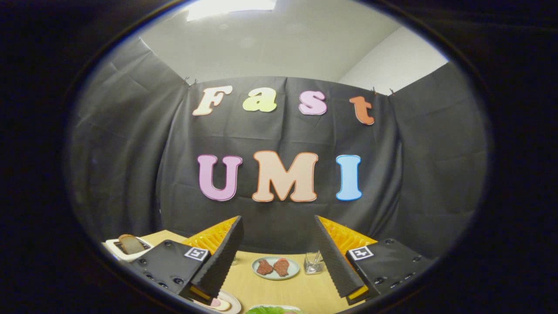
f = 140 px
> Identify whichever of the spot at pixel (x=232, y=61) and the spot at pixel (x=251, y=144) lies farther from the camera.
The spot at pixel (x=232, y=61), I'd say.
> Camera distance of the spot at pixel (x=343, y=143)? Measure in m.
Maybe 0.82 meters.
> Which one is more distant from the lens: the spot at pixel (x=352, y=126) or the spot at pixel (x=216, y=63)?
The spot at pixel (x=216, y=63) is further.
